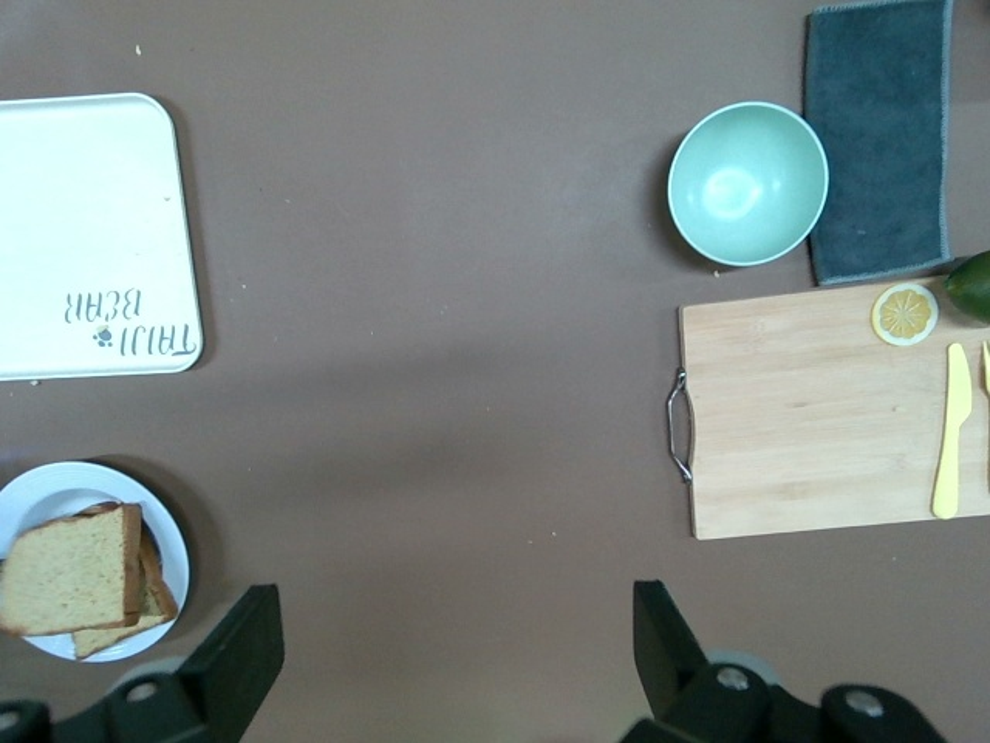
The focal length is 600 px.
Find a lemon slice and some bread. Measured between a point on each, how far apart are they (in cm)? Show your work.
Lemon slice: pixel (905, 310), depth: about 54.8 cm
Bread: pixel (70, 571), depth: about 58.4 cm
Gap in the image plane: about 83.7 cm
Depth gap = 58.4 - 54.8 = 3.6 cm
Total distance = sqrt(gap in the image plane^2 + depth gap^2) = sqrt(83.7^2 + 3.6^2) = 83.8 cm
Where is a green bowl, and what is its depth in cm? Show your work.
Position in the image: (747, 186)
Edge pixels: (748, 102), (748, 265)
Size in the image = 265 - 102 = 163 px
Real size: about 13.5 cm
Distance = focal length * real size / size in the image = 600 * 13.5 / 163 = 49.7 cm
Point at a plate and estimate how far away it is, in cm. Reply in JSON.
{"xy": [50, 491], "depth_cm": 61.0}
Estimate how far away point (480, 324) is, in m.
0.586
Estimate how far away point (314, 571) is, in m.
0.641
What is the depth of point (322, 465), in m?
0.619
